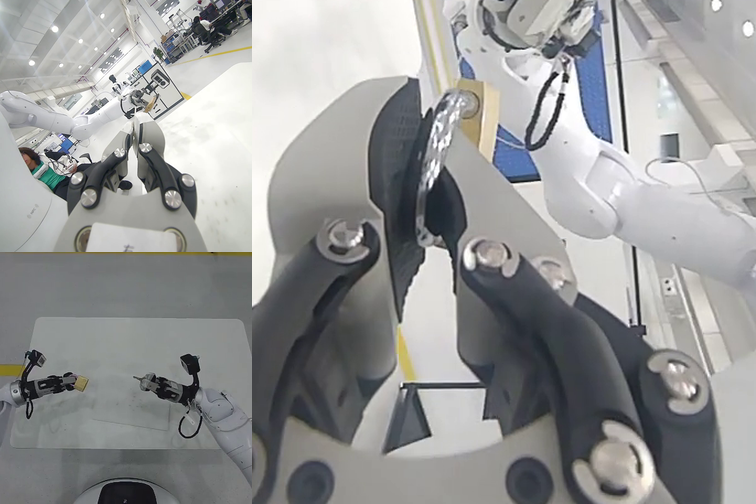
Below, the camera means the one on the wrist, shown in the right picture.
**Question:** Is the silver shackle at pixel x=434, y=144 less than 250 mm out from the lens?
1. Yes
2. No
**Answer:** 1

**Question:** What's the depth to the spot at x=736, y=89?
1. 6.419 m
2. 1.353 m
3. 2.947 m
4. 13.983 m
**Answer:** 1

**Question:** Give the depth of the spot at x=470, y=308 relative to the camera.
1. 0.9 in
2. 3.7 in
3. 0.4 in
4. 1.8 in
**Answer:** 2

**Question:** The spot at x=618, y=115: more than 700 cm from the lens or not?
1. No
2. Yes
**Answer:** 1

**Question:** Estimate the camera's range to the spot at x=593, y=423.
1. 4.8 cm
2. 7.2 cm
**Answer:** 2

